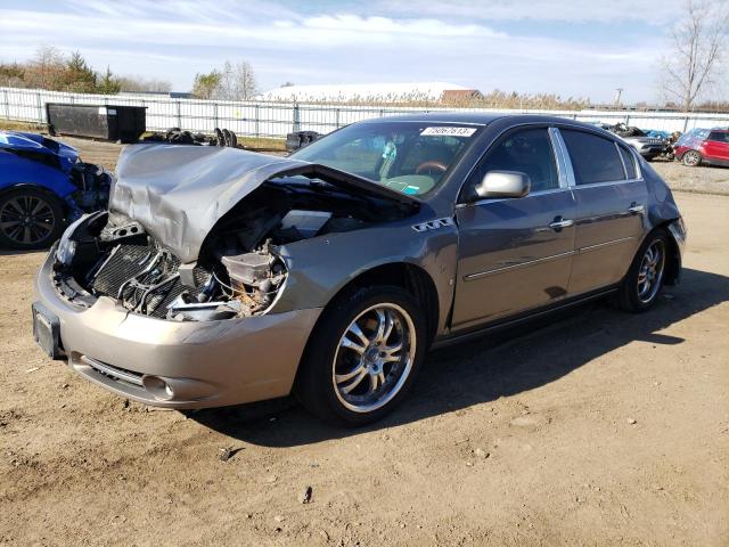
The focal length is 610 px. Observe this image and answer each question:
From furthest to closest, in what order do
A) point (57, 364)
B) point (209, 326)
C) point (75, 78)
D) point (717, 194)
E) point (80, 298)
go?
point (75, 78) > point (717, 194) > point (57, 364) > point (80, 298) > point (209, 326)

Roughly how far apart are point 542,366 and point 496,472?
4.72 ft

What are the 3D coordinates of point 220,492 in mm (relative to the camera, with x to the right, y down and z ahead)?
(-651, 991, 2777)

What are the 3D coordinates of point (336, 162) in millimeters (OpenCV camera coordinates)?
(-196, -778, 4305)

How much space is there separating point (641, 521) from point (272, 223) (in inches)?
87.3

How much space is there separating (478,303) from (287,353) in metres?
1.41

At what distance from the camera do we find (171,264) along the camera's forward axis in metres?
3.33

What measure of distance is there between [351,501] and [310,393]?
59 centimetres

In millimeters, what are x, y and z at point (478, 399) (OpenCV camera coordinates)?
(701, 771, 3764)

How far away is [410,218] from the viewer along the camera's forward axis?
3451 millimetres

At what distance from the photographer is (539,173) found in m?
4.28

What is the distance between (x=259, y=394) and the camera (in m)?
2.97

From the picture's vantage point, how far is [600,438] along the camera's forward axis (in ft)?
11.1

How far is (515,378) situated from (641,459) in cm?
103

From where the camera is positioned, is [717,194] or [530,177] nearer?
[530,177]

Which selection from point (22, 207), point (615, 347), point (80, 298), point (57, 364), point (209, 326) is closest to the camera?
point (209, 326)

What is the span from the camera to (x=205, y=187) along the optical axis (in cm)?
311

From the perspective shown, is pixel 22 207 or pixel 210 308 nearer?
pixel 210 308

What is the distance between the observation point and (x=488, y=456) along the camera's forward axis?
3.15 metres

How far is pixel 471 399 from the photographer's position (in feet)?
12.3

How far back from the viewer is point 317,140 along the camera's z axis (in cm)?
495

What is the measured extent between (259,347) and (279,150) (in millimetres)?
22754

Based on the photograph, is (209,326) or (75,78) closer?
(209,326)
